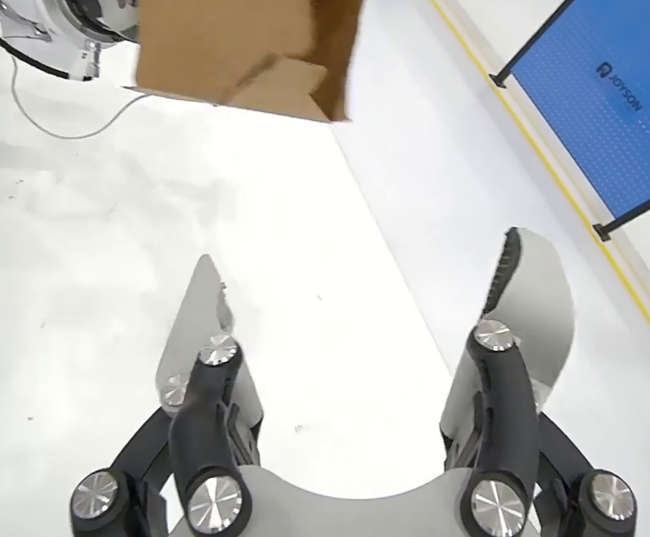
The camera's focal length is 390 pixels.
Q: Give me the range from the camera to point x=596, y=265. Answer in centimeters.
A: 208.2 cm
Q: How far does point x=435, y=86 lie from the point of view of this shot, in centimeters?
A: 222.7 cm
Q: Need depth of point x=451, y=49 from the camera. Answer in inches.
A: 101.3 in
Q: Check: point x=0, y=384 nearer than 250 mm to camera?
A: no
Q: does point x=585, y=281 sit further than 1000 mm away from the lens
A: yes
